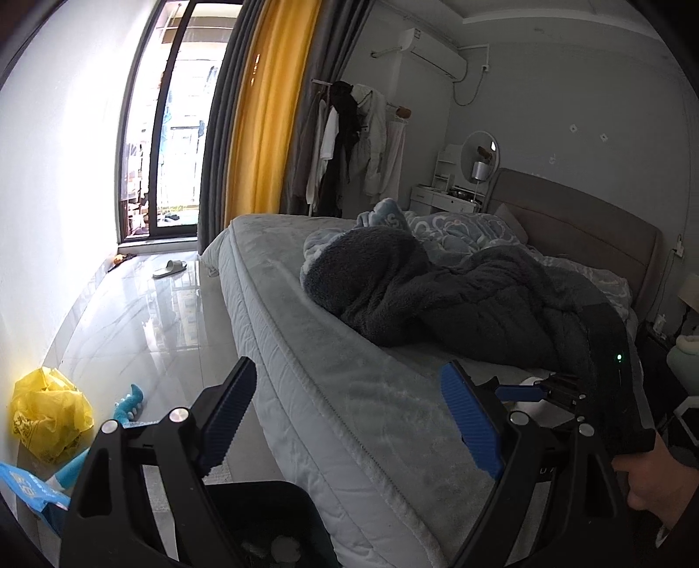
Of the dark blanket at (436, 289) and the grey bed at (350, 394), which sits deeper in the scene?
the dark blanket

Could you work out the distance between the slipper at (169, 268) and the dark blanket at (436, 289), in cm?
about 165.8 cm

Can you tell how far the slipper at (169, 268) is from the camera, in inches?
about 57.3 in

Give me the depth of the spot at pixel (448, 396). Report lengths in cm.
about 10.4 cm

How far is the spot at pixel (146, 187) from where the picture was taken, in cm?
about 163.7 cm

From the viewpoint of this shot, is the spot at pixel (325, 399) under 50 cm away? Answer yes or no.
yes

